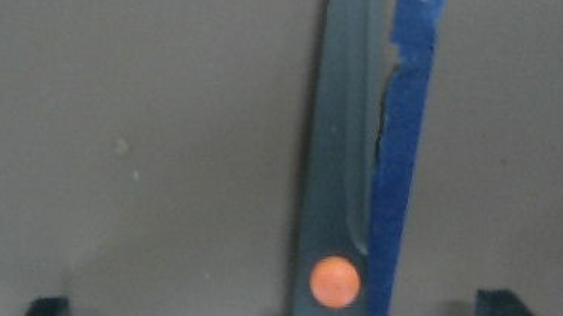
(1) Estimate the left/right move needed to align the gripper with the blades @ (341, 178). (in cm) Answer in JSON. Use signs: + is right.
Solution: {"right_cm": 1.4}
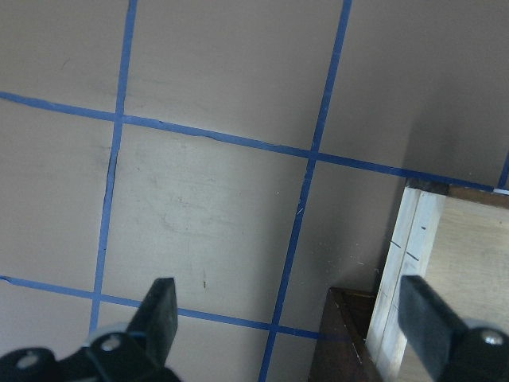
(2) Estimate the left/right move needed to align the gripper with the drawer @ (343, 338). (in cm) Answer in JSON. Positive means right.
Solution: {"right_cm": 7.2}
